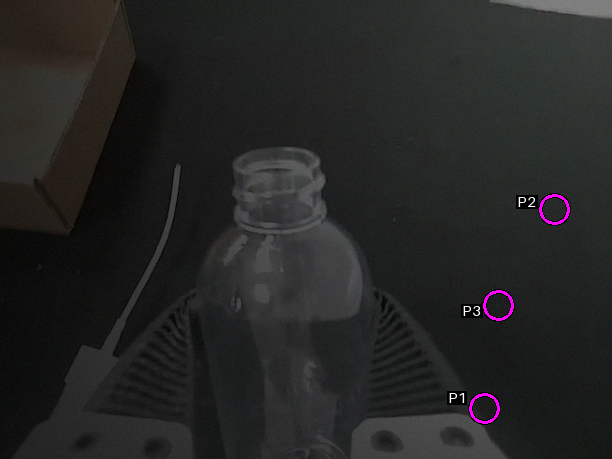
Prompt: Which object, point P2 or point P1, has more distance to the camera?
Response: point P2

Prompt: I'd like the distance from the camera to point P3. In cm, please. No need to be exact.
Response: 25 centimeters

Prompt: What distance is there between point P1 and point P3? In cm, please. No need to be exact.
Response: 6 centimeters

